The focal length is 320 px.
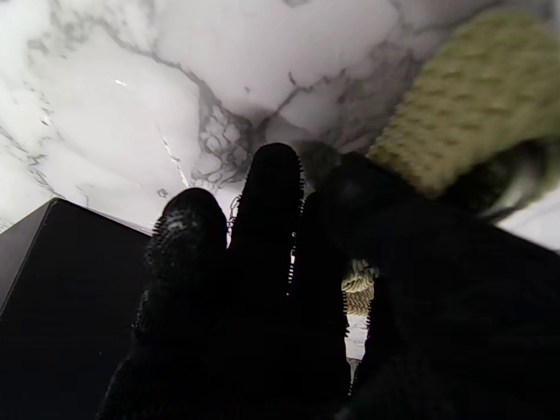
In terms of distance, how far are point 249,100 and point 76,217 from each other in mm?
125

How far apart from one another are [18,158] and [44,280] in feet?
0.185

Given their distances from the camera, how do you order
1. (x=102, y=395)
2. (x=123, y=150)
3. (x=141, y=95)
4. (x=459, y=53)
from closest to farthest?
(x=459, y=53) < (x=141, y=95) < (x=123, y=150) < (x=102, y=395)

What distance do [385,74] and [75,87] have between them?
9.2 centimetres

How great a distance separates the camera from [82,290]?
163 millimetres

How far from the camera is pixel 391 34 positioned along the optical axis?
0.246ft

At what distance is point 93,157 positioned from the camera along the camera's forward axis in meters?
0.132

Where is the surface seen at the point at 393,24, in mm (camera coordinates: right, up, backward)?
(26, 43, -73)

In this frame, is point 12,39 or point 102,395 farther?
point 102,395

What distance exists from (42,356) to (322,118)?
15.9 centimetres

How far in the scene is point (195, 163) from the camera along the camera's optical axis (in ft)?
0.423

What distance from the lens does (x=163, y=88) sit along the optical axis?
0.097m

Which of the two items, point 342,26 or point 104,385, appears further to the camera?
point 104,385

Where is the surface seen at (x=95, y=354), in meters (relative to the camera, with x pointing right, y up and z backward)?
(-0.092, -0.072, -0.161)

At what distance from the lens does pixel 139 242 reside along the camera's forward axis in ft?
0.629

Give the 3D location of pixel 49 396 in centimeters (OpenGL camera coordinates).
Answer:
(-10.2, -8.3, -14.3)

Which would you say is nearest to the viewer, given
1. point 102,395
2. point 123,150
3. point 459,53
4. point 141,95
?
point 459,53

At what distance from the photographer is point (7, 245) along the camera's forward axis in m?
0.185

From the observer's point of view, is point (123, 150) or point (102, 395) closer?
point (123, 150)

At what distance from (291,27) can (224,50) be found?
0.062ft

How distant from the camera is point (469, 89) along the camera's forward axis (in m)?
0.068

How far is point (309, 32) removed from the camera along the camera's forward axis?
0.252 feet

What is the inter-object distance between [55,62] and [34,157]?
0.198ft
